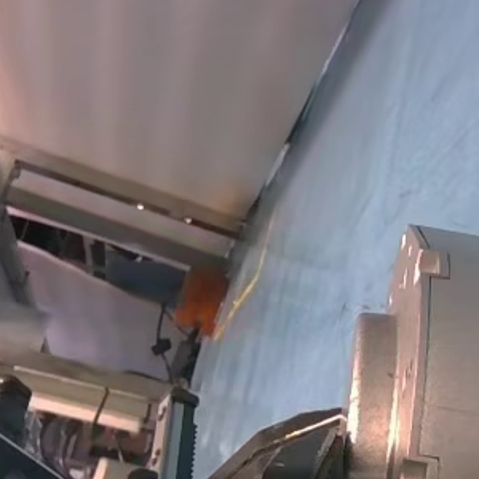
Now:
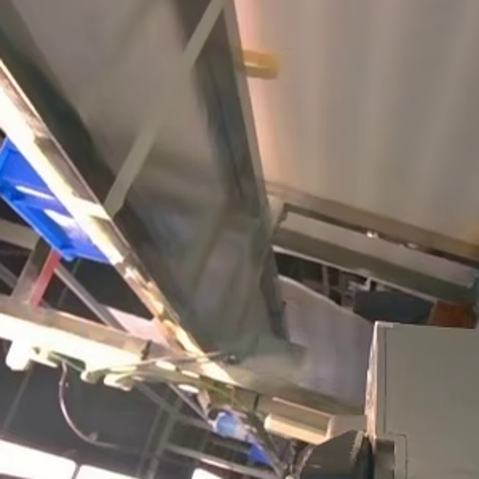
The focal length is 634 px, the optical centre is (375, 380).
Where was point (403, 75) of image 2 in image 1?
[135, 36]
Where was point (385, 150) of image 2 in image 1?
[123, 111]
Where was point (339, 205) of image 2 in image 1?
[79, 165]
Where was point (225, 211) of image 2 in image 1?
out of view
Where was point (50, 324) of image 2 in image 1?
out of view
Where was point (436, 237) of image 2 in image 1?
[185, 204]
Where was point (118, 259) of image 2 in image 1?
out of view
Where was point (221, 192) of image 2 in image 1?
out of view
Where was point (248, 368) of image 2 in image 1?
out of view
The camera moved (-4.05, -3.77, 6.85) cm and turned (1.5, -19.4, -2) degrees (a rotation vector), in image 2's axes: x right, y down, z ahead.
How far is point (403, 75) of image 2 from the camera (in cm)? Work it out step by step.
Same point in image 1: (135, 36)
Lens distortion: too large to triangulate
Estimated depth ≈ 76.7 cm
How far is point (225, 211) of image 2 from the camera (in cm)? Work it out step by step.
Same point in image 1: out of view, so can't triangulate
Estimated depth ≈ 88.4 cm
